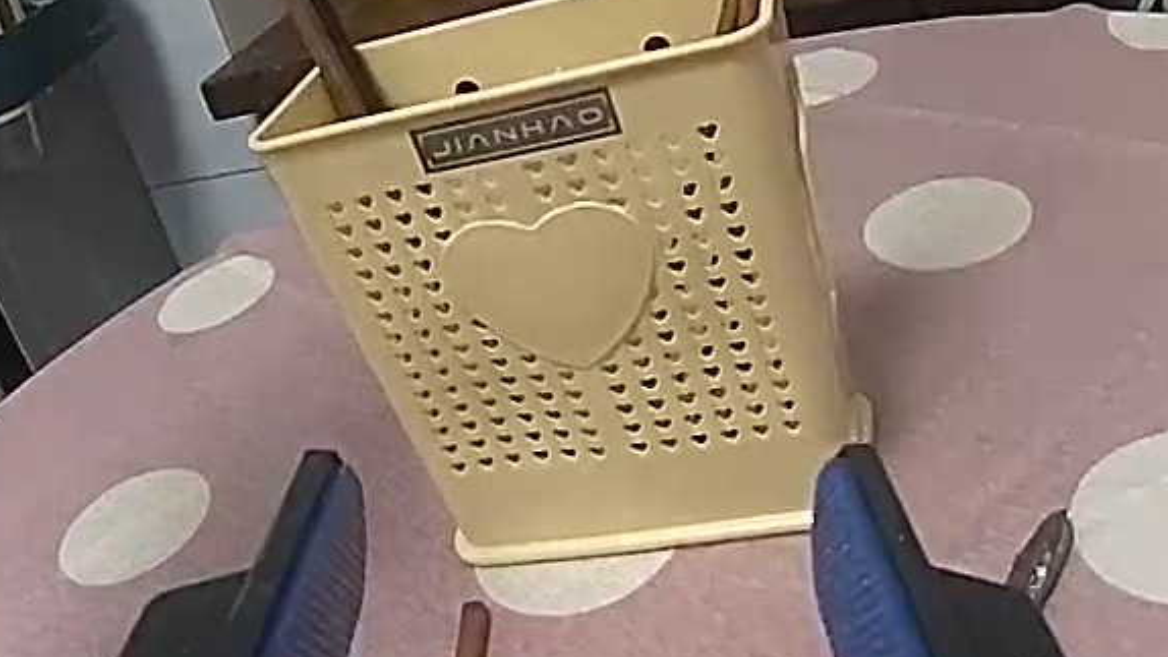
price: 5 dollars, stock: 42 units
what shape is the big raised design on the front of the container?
a heart
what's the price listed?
the price is 5 dollars.
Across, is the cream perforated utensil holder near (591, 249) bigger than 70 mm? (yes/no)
yes
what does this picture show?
it shows a gripper's two fingers in front of a cream utensil holder on a spotted pink tablecloth.
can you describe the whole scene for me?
a cream plastic holder with small cut-out holes stands on a table covered in a pink cloth with pale spots, and some brown sticks or handles poke out of it. two blue and black gripper fingers reach in from the bottom, and the ends of a couple of other objects are visible on the cloth. there's a grey and dark background at the upper left.
